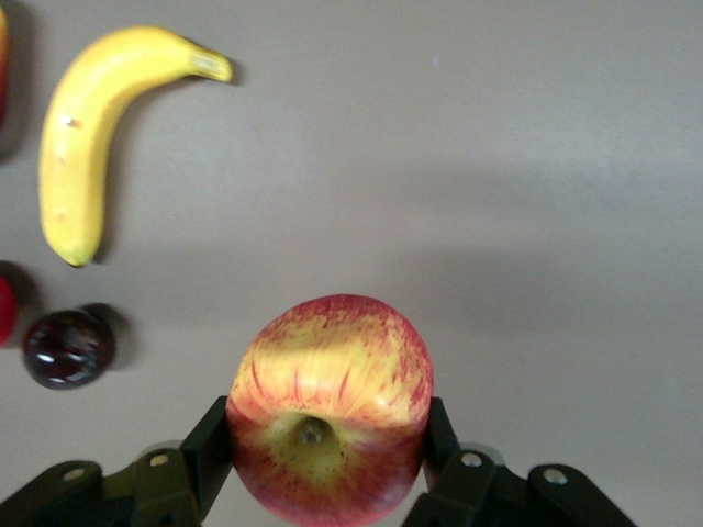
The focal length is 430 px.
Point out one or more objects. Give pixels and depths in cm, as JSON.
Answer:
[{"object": "apple", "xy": [330, 406], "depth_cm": 11.8}, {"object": "dark plum", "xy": [67, 347], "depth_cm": 30.2}]

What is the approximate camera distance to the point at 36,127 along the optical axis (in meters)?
0.316

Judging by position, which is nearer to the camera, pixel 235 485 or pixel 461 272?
pixel 461 272

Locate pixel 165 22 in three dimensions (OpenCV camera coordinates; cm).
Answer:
(-13.5, -17.5, 30.0)

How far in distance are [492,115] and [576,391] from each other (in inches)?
9.65

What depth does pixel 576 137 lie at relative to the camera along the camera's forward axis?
1.051ft

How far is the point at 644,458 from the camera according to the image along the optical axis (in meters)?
0.385

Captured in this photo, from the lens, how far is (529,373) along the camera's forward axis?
365 millimetres

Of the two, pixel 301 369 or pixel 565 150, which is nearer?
pixel 301 369

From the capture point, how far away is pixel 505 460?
1.262 ft

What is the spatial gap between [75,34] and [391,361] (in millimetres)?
337

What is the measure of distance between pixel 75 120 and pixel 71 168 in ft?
0.105

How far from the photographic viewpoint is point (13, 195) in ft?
1.072

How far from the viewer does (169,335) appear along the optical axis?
354mm

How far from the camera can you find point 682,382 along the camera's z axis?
368 mm

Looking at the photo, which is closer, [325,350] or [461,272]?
[325,350]

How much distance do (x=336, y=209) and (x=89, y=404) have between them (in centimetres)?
27.5

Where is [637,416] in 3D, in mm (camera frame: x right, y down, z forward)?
(252, 132, 375)
